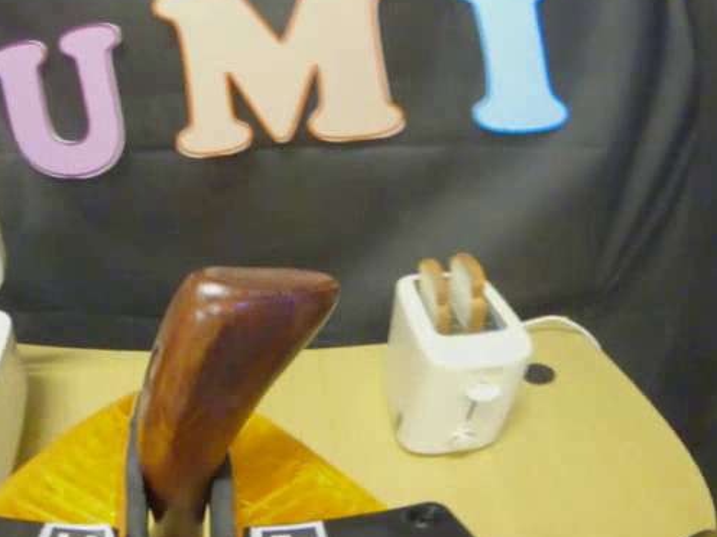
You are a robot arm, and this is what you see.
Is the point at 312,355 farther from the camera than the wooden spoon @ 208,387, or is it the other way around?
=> the point at 312,355
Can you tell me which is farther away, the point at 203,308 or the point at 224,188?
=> the point at 224,188
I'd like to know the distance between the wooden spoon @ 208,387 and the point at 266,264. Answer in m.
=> approx. 0.691 m
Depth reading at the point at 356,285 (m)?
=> approx. 0.788 m
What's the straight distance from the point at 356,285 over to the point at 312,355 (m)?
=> approx. 0.162 m
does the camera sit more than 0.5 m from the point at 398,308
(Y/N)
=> Y
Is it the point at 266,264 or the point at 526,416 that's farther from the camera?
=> the point at 266,264
